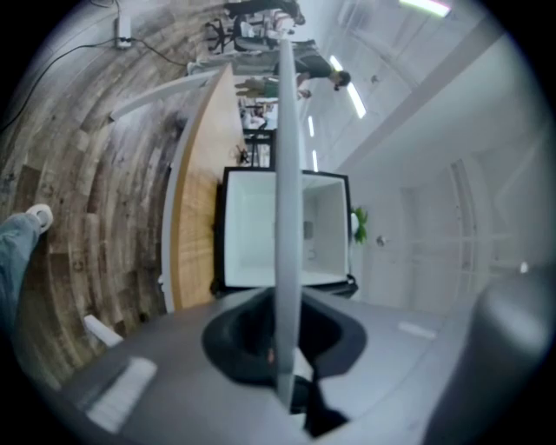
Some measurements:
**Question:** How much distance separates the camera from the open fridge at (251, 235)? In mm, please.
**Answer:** 598 mm

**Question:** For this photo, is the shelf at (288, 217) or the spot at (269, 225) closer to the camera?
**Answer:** the shelf at (288, 217)

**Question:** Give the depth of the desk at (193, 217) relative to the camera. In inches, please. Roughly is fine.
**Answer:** 11 in

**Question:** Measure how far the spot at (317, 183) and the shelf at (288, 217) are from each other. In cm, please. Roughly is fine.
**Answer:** 46 cm

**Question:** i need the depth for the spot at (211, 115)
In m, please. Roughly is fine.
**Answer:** 0.30 m

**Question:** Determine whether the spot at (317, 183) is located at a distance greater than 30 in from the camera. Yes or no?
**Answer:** no

